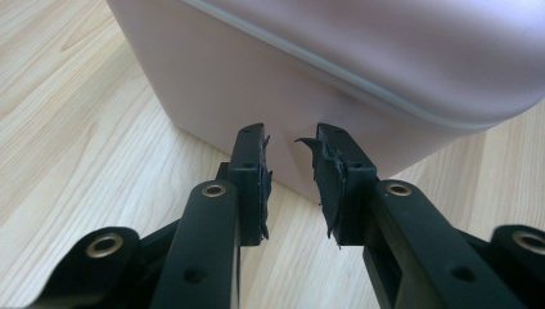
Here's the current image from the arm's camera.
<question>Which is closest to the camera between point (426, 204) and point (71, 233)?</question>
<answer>point (426, 204)</answer>
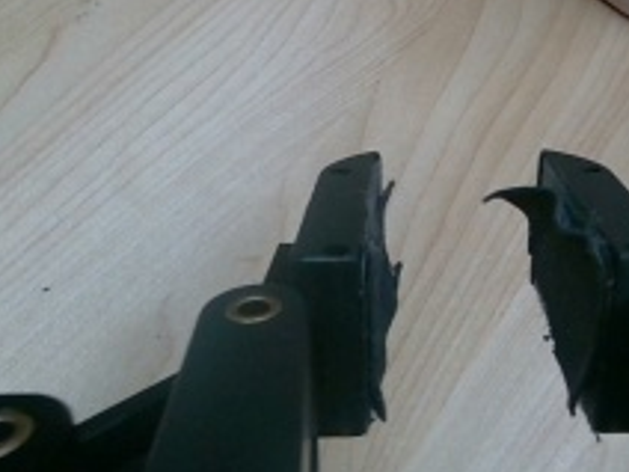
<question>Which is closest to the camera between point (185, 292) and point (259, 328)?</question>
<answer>point (259, 328)</answer>
